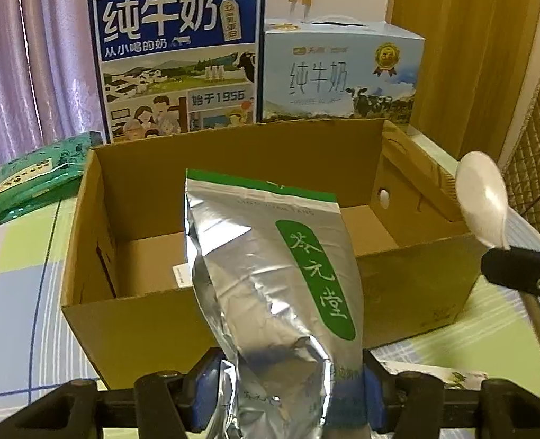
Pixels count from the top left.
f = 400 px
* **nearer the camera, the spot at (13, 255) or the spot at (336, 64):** The spot at (13, 255)
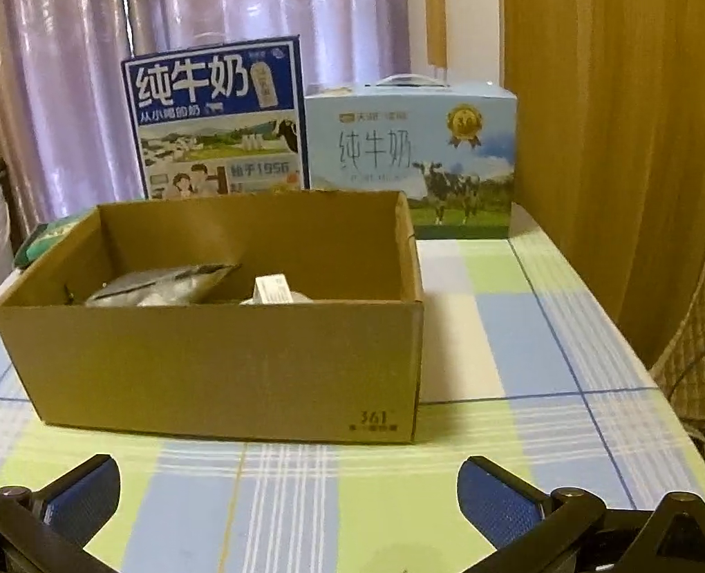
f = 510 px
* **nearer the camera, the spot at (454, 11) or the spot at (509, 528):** The spot at (509, 528)
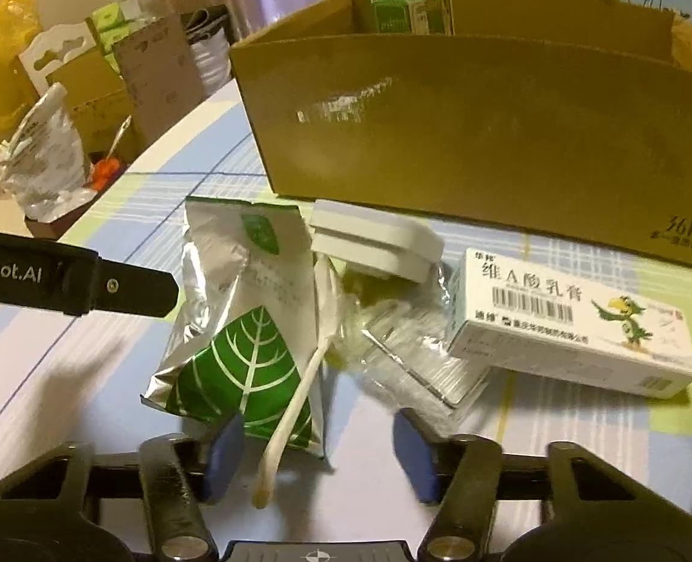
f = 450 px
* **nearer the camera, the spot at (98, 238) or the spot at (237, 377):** The spot at (237, 377)
